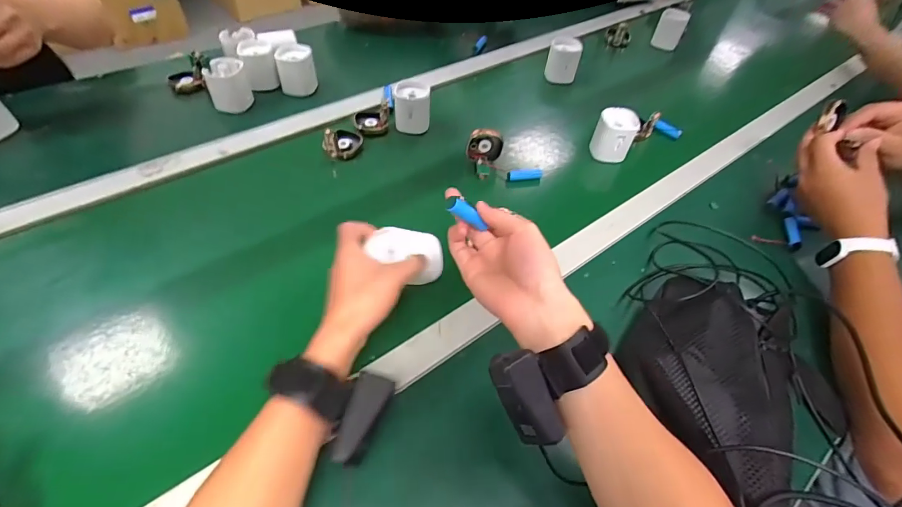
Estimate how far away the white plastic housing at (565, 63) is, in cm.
83.9
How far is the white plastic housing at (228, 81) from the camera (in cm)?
70.3
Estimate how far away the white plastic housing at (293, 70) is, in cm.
75.1
